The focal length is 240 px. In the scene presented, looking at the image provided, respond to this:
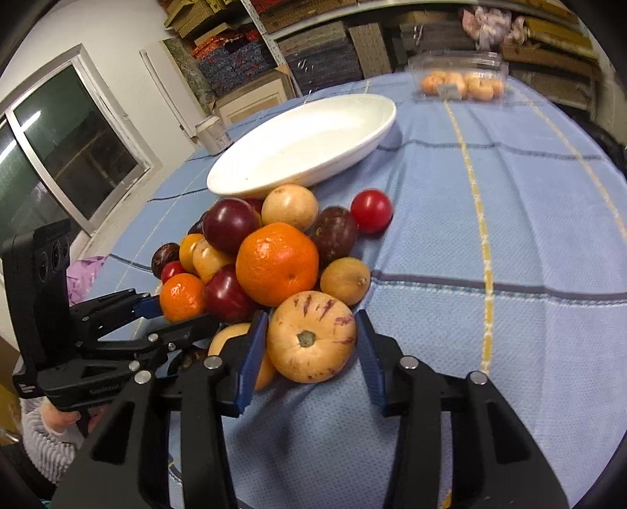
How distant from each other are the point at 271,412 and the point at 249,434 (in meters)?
0.021

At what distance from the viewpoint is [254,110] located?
126.5cm

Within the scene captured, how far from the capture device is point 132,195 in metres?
1.096

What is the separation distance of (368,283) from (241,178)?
242mm

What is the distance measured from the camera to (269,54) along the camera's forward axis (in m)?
1.056

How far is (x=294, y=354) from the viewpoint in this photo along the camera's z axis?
105 millimetres

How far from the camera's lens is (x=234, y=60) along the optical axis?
1.130m

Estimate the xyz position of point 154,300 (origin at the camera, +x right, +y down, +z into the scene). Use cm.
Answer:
(-13.1, 3.6, 17.0)

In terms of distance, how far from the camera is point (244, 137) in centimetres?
35.4

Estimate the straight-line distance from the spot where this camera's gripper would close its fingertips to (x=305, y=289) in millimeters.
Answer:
19

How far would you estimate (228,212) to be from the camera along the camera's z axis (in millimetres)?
152

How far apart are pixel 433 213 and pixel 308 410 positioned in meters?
0.154

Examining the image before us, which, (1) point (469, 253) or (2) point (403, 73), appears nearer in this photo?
(1) point (469, 253)

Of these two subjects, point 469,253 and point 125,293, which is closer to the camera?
point 469,253

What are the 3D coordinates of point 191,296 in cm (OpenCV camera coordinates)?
(-8.6, 2.9, 15.9)

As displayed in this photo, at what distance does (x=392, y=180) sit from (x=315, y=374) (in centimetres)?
17.1

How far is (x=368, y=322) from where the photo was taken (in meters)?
0.103

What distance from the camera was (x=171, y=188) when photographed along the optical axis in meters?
0.472

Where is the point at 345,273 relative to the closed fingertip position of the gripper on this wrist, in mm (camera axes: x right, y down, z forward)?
(18, -28, 1)

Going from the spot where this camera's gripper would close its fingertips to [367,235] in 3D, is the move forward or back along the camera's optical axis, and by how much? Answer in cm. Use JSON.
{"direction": "forward", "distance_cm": 3.9}

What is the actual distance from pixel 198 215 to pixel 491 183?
35.0 centimetres

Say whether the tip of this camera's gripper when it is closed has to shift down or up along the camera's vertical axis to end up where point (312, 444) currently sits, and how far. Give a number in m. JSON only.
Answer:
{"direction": "down", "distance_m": 0.059}

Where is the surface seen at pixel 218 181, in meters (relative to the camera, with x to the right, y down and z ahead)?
(-0.117, -0.099, 0.285)

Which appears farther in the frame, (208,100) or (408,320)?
(208,100)

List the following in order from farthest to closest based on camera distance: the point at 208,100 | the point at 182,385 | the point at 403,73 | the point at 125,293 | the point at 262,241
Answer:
1. the point at 208,100
2. the point at 403,73
3. the point at 125,293
4. the point at 262,241
5. the point at 182,385

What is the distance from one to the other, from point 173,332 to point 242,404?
3.80 inches

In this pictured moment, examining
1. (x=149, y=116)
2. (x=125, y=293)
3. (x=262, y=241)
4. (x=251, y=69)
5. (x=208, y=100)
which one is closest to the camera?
(x=262, y=241)
